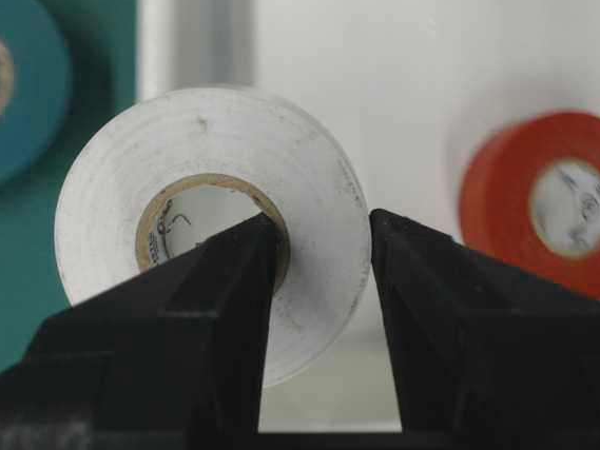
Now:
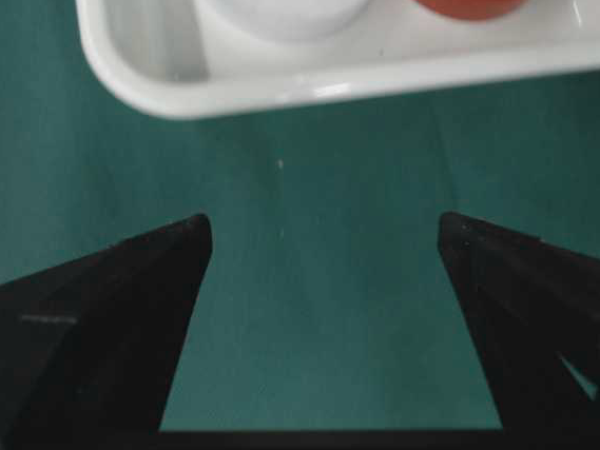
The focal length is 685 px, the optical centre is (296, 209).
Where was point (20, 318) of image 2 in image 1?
on the gripper
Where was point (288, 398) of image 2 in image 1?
out of view
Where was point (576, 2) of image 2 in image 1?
out of view
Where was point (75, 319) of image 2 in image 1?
on the gripper
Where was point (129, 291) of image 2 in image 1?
on the gripper
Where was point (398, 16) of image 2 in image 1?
hidden
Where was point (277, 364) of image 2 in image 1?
out of view
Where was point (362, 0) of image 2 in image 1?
hidden
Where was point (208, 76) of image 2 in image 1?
hidden
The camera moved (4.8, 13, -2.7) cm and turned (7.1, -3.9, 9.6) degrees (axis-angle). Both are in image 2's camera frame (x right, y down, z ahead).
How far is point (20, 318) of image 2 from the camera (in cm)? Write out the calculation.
In image 1: it moves with the camera, so can't triangulate
Estimated depth: about 8.9 cm
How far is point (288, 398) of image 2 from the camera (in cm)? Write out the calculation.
In image 1: out of view, so can't triangulate
Estimated depth: about 24.4 cm
